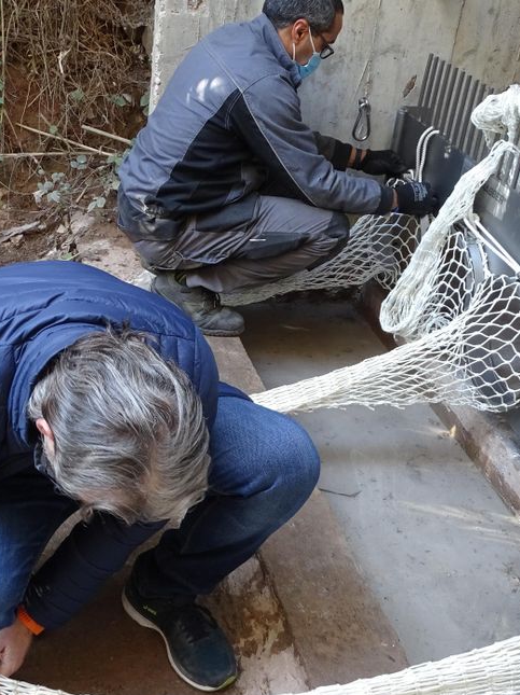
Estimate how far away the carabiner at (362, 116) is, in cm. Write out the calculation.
Edge pixels: (367, 97), (358, 142)
Physical span ≈ 18.4 cm
Span in the image = √((367 − 358)² + (142 − 97)²) = 46 px
Focal length ≈ 850 px
Distance = focal length × physical span ÷ span in the image = 850 × 18.4 ÷ 46 = 340.0 cm
